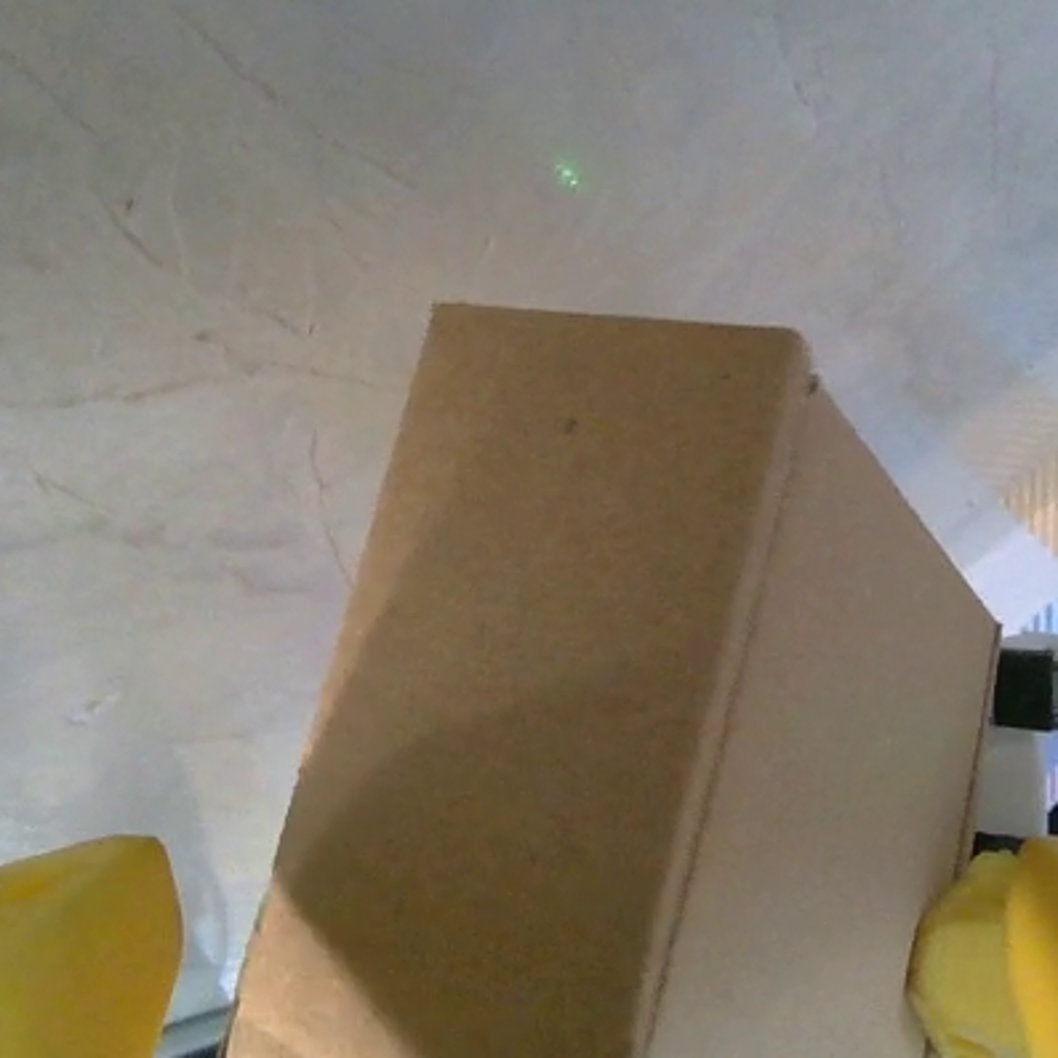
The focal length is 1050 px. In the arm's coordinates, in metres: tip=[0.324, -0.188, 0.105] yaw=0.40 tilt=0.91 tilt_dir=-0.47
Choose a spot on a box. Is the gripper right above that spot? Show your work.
Box: pixel (600, 734)
Where the gripper would land: (122, 289)
Offset right in the picture ≈ 0.007 m
Offset up in the picture ≈ 0.012 m (as if seen from straight overhead; perspective puts the point's pixel below the landing spot)
Picture right, in the arm's axes = (cos(yaw), sin(yaw)) = (cos(0.40), sin(0.40)) = (0.921, 0.389)
Picture up, in the arm's axes = (-sin(yaw), cos(yaw)) = (-0.389, 0.921)
Move = offset right × picture right + offset up × picture up = 0.007 × (0.921, 0.389) + 0.012 × (-0.389, 0.921) = (0.002, 0.014) m
Goal = tip + move = (0.324, -0.188) + (0.002, 0.014) = (0.326, -0.174) m
Length of the move = √(0.002² + 0.014²) = 0.014 m
Lined up (within 0.02 m)? 0.014 < 0.02, so yes
